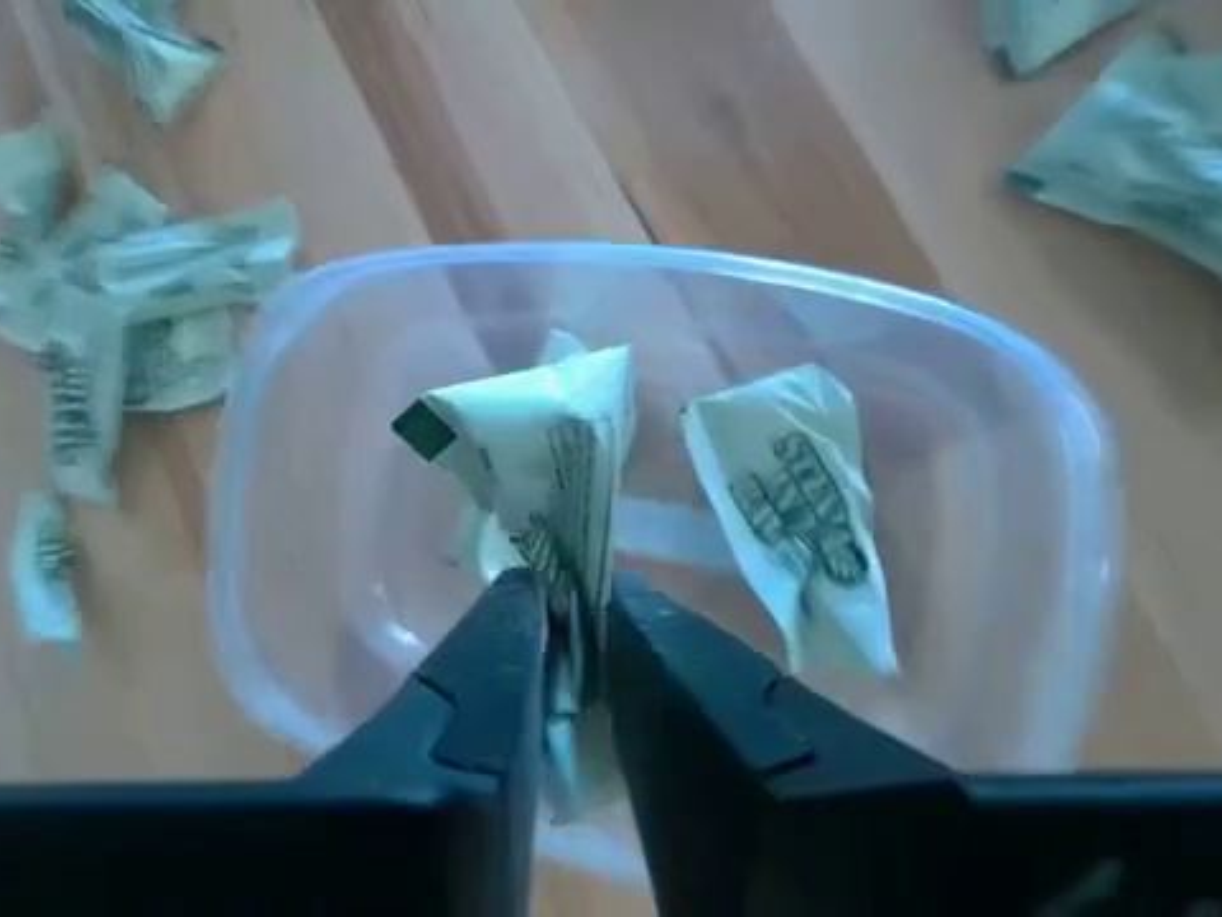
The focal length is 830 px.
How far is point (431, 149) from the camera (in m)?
0.20
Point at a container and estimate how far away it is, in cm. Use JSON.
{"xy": [344, 589], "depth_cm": 20.5}
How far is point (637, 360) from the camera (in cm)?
17.8
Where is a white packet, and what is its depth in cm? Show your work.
Position in the image: (775, 436)
Opposite edges: (759, 380), (830, 667)
Apparent size = sqrt((830 - 759)^2 + (667 - 380)^2) = 296 px
Physical size: about 5.7 cm
Distance from the camera = focal length * physical size / apparent size = 830 * 5.7 / 296 = 16.0 cm
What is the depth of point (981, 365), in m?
0.15
